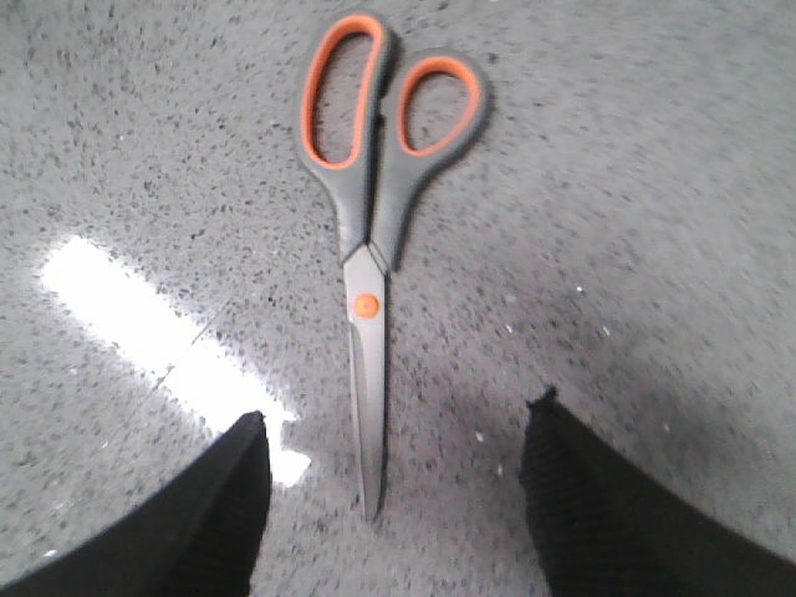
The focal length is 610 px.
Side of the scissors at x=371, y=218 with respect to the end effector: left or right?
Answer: left
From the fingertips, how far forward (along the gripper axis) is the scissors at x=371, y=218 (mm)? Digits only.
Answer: 136
